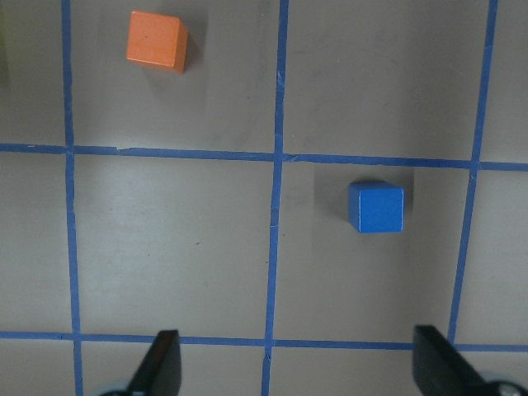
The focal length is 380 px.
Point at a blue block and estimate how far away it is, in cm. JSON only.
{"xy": [376, 201], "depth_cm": 41.3}
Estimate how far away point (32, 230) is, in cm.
46.1
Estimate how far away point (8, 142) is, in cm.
44.4
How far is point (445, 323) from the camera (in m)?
0.491
